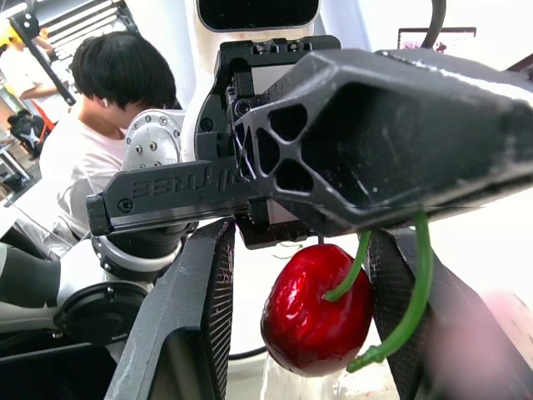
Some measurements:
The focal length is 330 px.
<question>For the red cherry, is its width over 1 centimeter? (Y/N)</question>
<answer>Y</answer>
